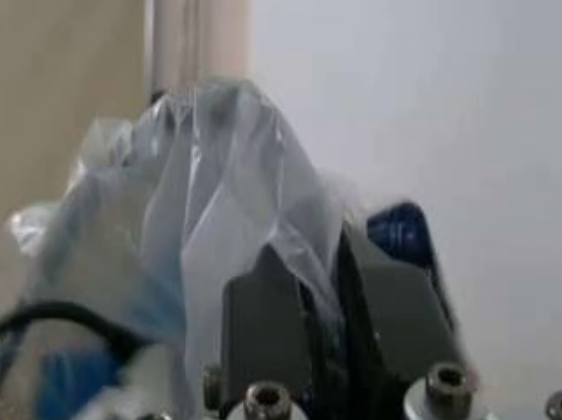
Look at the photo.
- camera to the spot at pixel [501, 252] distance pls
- 56.0 cm
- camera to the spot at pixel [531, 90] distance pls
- 54.5 cm
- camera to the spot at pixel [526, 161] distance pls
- 54.6 cm
